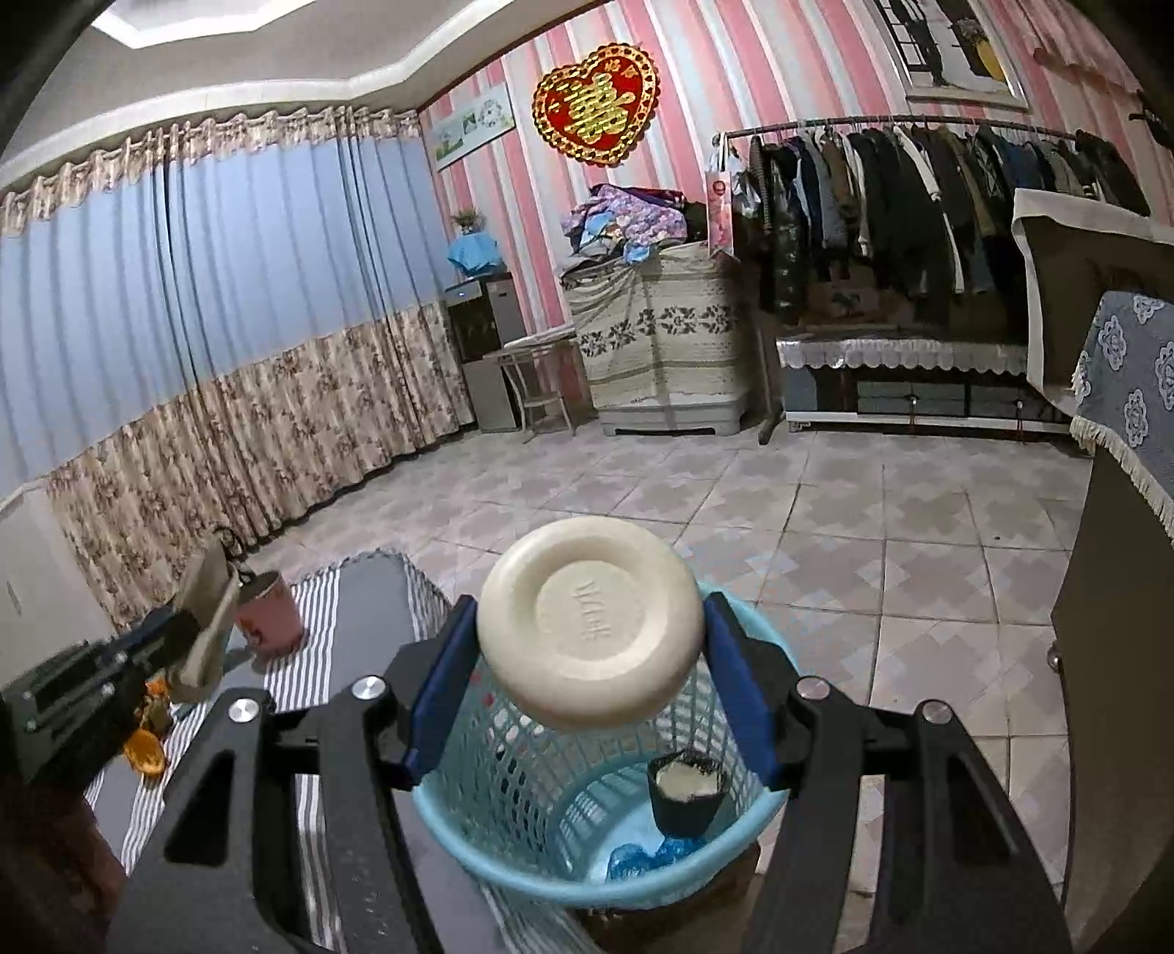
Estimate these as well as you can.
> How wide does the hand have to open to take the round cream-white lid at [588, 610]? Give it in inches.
~2.2 in.
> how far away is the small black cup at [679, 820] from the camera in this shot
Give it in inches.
~11.9 in.
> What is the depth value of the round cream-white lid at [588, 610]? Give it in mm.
~107 mm.
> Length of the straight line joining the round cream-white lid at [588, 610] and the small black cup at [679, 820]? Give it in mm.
~331 mm.
